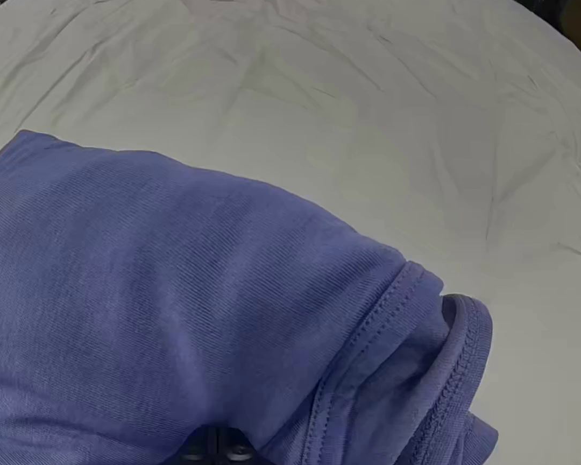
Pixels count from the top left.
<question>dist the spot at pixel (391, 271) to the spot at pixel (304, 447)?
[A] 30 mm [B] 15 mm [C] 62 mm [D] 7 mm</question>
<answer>C</answer>
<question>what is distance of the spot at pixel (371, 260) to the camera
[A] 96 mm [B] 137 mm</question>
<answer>A</answer>
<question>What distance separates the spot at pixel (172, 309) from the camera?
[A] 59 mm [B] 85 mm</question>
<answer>B</answer>
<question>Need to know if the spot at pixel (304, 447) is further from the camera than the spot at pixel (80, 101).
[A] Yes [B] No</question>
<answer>B</answer>
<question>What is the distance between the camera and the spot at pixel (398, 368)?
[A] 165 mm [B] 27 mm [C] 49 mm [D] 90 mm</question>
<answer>D</answer>
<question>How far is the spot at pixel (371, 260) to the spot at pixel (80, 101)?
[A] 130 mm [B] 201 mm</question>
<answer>B</answer>
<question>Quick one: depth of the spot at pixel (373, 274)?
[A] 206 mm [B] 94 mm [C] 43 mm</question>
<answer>B</answer>
